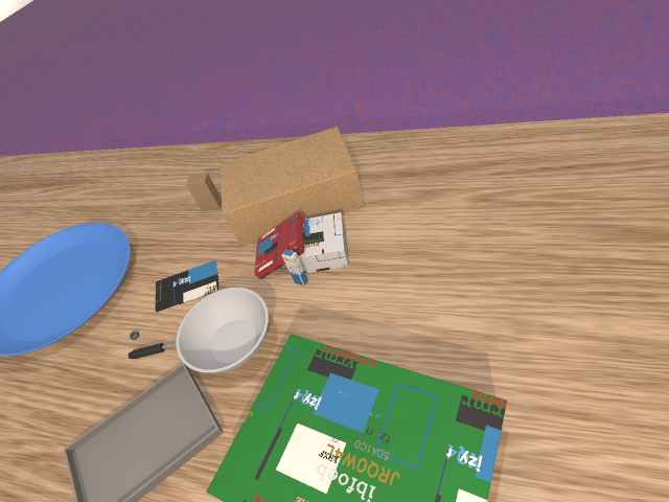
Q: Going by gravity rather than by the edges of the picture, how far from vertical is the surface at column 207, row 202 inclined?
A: approximately 0 degrees
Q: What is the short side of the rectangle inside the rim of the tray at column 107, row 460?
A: approximately 0.089 m
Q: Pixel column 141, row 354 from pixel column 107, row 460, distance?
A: approximately 0.113 m
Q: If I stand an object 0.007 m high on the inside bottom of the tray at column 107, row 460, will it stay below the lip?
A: yes
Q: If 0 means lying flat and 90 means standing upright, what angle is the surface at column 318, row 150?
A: approximately 0 degrees
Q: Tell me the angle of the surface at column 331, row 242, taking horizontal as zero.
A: approximately 0 degrees
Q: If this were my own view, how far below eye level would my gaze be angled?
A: approximately 47 degrees
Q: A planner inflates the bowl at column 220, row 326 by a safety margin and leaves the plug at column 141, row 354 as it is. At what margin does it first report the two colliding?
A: approximately 0.026 m
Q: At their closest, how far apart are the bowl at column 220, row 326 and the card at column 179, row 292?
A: approximately 0.044 m
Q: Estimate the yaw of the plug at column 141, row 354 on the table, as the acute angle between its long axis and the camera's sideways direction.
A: approximately 9 degrees
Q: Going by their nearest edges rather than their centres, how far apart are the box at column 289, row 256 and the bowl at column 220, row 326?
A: approximately 0.047 m
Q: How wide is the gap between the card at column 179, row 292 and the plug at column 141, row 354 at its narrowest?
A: approximately 0.053 m
